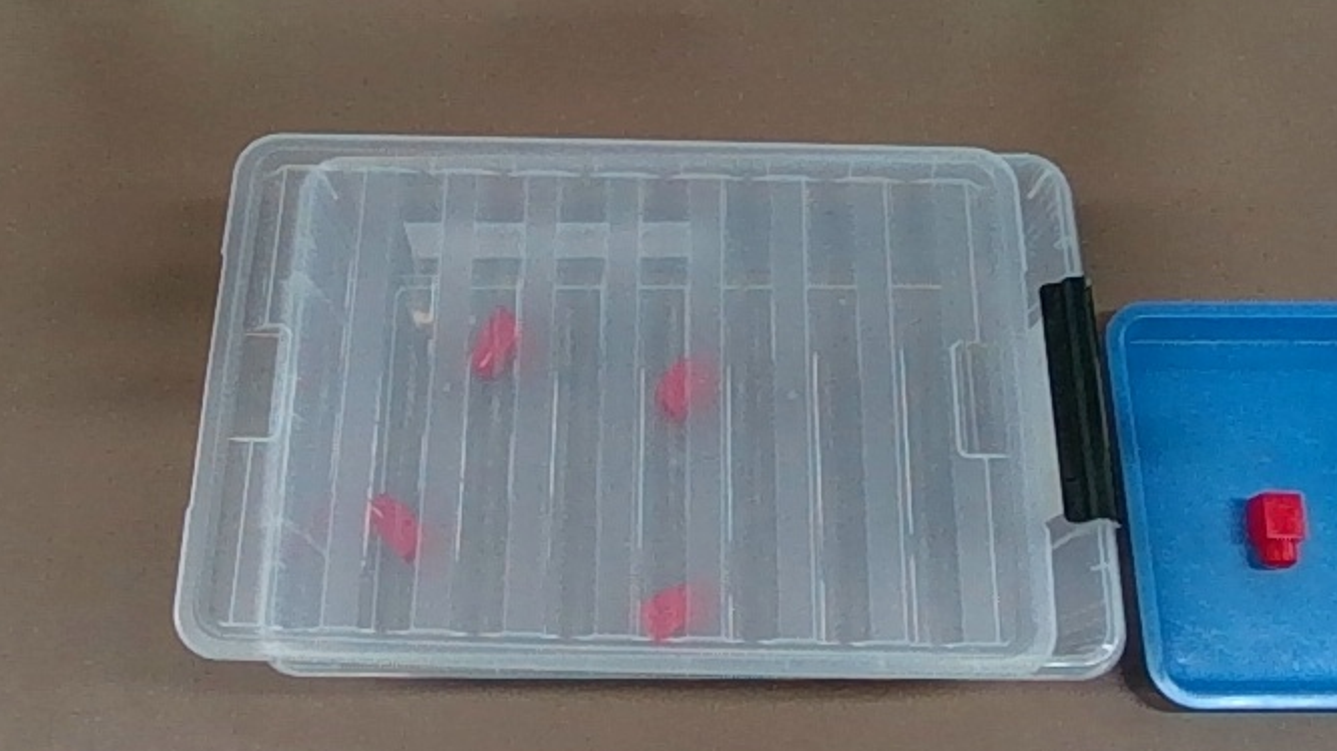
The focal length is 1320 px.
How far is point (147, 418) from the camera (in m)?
1.138
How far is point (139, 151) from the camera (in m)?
1.230
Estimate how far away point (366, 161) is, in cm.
100.1
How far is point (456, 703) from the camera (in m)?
1.045
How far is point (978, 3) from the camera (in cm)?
126.5
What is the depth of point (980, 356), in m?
0.949
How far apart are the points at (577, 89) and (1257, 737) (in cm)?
79.1
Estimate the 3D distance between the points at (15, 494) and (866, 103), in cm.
82.6
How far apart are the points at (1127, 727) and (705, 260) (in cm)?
49.2
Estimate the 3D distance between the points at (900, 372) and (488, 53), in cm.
53.8
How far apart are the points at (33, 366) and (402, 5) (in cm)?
47.9
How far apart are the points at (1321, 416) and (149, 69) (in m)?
1.094
